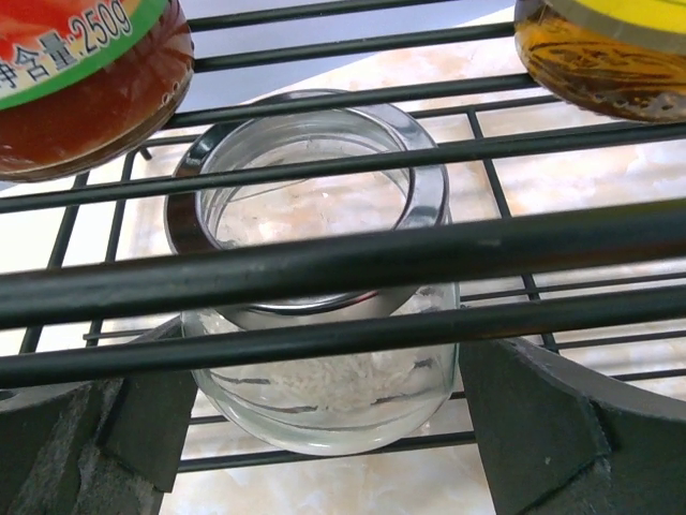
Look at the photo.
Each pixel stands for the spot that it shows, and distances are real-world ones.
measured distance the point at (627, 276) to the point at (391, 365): 15.4 centimeters
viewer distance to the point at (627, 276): 20.5 centimeters
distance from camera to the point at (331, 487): 17.4 centimeters
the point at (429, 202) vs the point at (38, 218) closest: the point at (429, 202)
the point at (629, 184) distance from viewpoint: 23.3 centimeters
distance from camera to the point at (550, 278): 20.6 centimeters
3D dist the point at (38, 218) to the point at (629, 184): 35.4 centimeters
